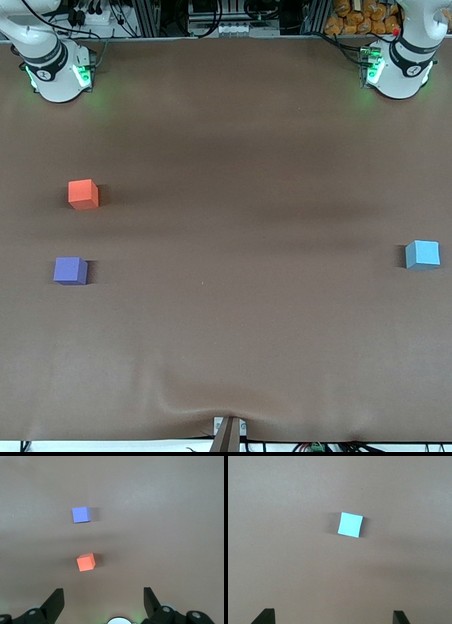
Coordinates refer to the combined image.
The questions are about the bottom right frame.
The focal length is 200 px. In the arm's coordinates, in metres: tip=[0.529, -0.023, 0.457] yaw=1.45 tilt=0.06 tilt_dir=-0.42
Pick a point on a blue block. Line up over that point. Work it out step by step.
Blue block: at (351, 524)
Spot straight below the gripper: (346, 545)
Offset right in the picture ≈ 0.016 m
Offset up in the picture ≈ 0.066 m
Picture right, in the arm's axes = (cos(yaw), sin(yaw)) = (cos(1.45), sin(1.45)) = (0.121, 0.993)
Picture up, in the arm's axes = (-sin(yaw), cos(yaw)) = (-0.993, 0.121)
Move = offset right × picture right + offset up × picture up = 0.016 × (0.121, 0.993) + 0.066 × (-0.993, 0.121) = (-0.064, 0.024) m
Goal = tip + move = (0.529, -0.023) + (-0.064, 0.024) = (0.465, 0.001) m
Distance to move = √((-0.064)² + 0.024²) = 0.068 m
Already lined up (within 0.02 m)? 0.068 ≥ 0.02, so no
